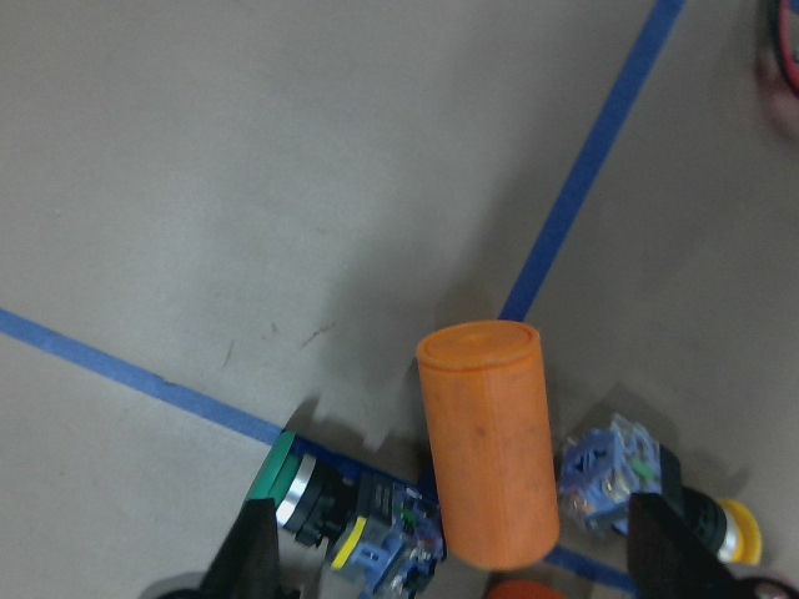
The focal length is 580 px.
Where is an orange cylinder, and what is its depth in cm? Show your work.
Pixel: (481, 368)
Edge pixels: (475, 322), (510, 568)
Apparent size = sqrt((510 - 475)^2 + (568 - 322)^2) = 248 px
Real size ≈ 9.2 cm
Depth = focal length * real size / apparent size = 580 * 9.2 / 248 = 21.5 cm
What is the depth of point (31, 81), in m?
0.218
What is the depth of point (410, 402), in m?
0.247
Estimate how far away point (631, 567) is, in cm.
14.5
